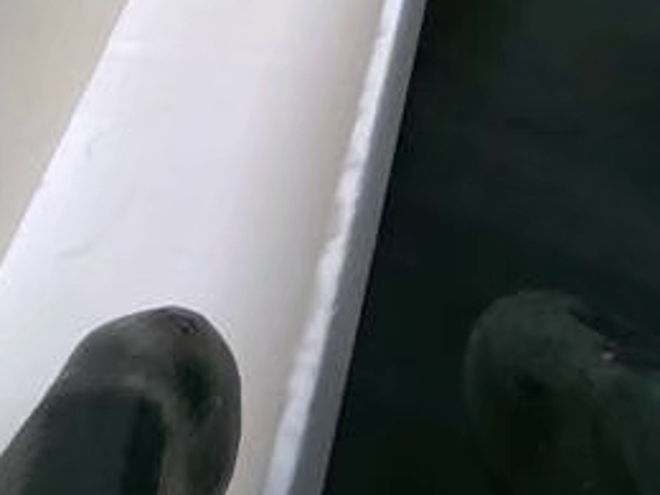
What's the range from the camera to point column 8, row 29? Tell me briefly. From the lens, point column 8, row 29 is about 6.3 in away.
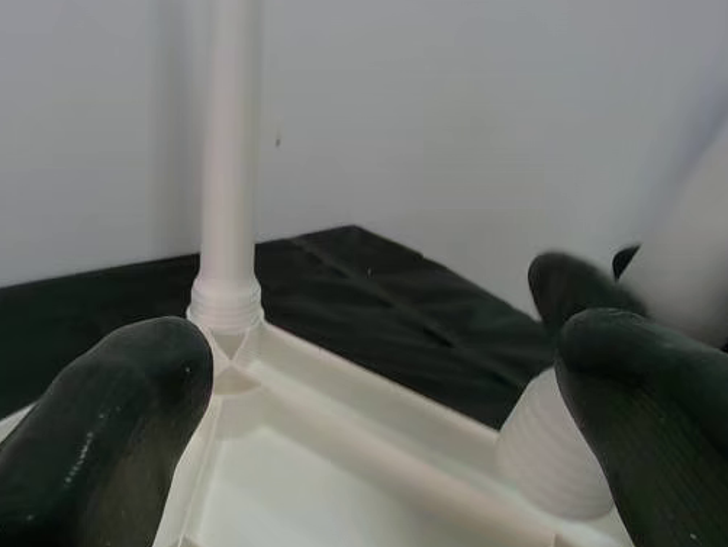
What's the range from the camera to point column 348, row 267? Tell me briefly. From the lens, point column 348, row 267 is about 27.6 in away.
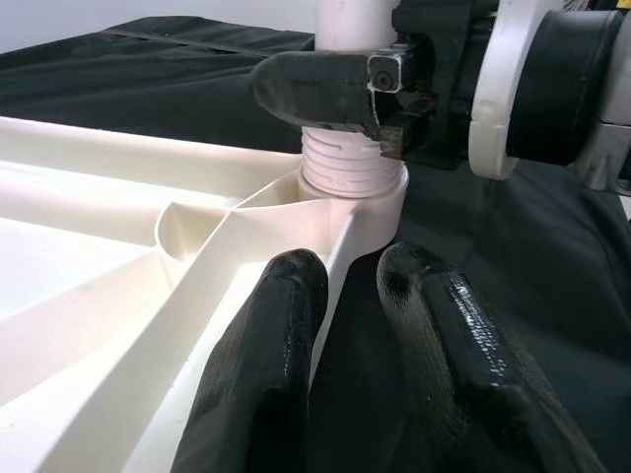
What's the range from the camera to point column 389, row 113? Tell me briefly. From the lens, point column 389, row 113 is about 4.9 in away.
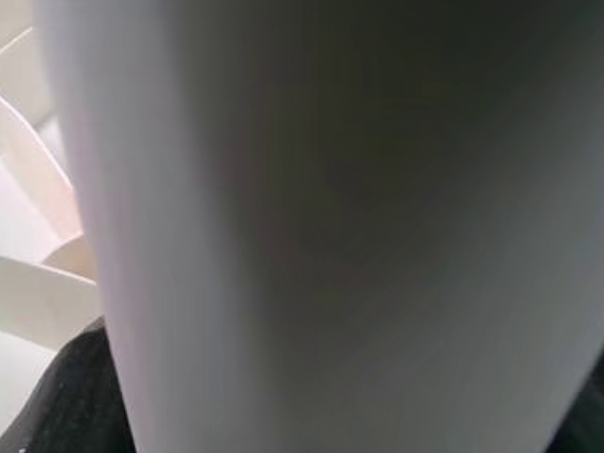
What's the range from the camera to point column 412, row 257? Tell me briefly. From the lens, point column 412, row 257 is about 2.1 in away.
